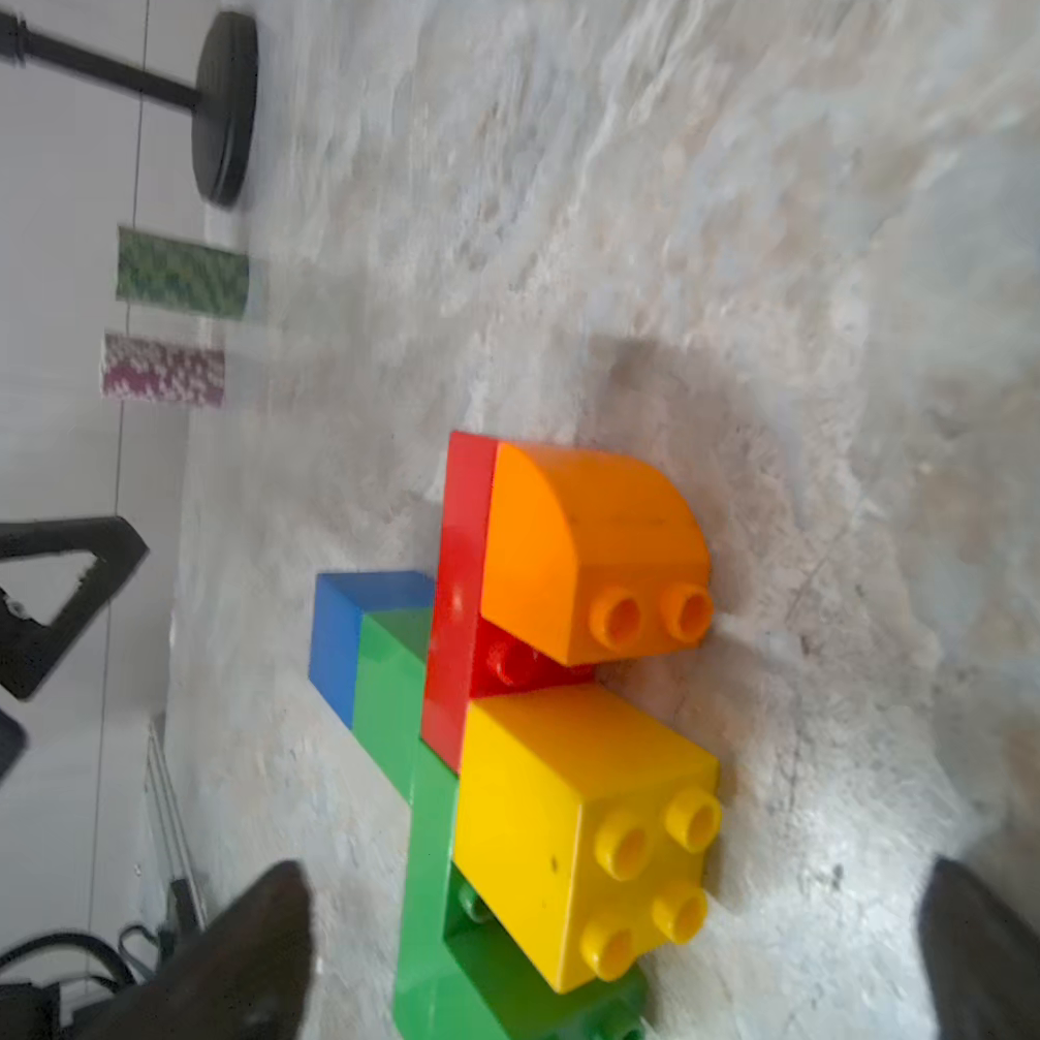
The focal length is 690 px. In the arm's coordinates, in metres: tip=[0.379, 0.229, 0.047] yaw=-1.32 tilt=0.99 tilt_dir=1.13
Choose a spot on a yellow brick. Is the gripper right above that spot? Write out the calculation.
Yellow brick: at (586, 790)
Spot straight below the gripper: (782, 827)
Offset right in the image: about -0.015 m
Offset up in the image: about 0.008 m
Image right, in the arm's axes = (cos(yaw), sin(yaw)) = (cos(-1.32), sin(-1.32)) = (0.248, -0.969)
Image up, in the arm's axes = (-sin(yaw), cos(yaw)) = (0.969, 0.248)
Move = offset right * image right + offset up * image up = -0.015 * (0.248, -0.969) + 0.008 * (0.969, 0.248) = (0.004, 0.017) m
New position = tip + move = (0.379, 0.229) + (0.004, 0.017) = (0.383, 0.246) m
Distance to move = sqrt(0.004^2 + 0.017^2) = 0.017 m
Lined up (within 0.02 m)? 0.017 < 0.02, so yes
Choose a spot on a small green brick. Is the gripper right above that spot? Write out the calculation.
Small green brick: at (392, 631)
Spot straight below the gripper: (782, 827)
Offset right in the image: about -0.095 m
Offset up in the image: about 0.027 m
Image right, in the arm's axes = (cos(yaw), sin(yaw)) = (cos(-1.32), sin(-1.32)) = (0.248, -0.969)
Image up, in the arm's axes = (-sin(yaw), cos(yaw)) = (0.969, 0.248)
Move = offset right * image right + offset up * image up = -0.095 * (0.248, -0.969) + 0.027 * (0.969, 0.248) = (0.003, 0.099) m
New position = tip + move = (0.379, 0.229) + (0.003, 0.099) = (0.382, 0.328) m
Distance to move = sqrt(0.003^2 + 0.099^2) = 0.099 m
Lined up (within 0.02 m)? 0.099 >= 0.02, so no
